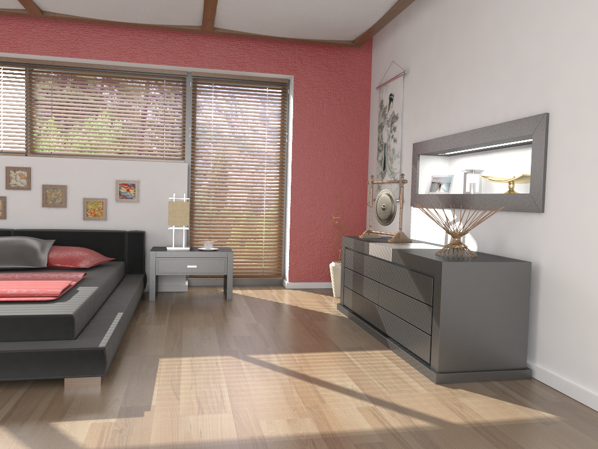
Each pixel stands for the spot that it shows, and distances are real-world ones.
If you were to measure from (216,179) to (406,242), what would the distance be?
7.50 ft

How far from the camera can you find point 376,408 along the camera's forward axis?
225 cm

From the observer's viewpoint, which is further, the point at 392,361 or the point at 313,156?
the point at 313,156

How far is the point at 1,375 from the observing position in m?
2.30

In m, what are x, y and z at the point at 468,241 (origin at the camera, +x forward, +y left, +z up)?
(3.38, -1.11, -0.11)

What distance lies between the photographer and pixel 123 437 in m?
1.92

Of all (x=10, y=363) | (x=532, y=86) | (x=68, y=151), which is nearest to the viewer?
(x=10, y=363)

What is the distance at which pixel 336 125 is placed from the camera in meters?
5.19

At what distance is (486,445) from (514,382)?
80 centimetres

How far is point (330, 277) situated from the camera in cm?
526

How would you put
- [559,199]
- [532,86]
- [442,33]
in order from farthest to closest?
1. [442,33]
2. [532,86]
3. [559,199]

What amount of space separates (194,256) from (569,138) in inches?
118

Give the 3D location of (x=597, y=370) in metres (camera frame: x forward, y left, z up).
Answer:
(2.31, -1.33, -0.65)

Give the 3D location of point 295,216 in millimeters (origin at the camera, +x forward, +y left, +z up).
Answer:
(5151, 32, 84)

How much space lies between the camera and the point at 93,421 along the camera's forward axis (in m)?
2.04

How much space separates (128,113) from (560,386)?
4253 millimetres

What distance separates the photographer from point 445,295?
2571mm

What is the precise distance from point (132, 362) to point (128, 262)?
76.3 inches

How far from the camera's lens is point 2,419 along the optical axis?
204cm

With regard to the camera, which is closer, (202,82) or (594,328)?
(594,328)

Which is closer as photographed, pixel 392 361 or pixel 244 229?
pixel 392 361

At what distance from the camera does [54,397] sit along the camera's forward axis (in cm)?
227

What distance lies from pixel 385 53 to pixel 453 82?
1440 millimetres
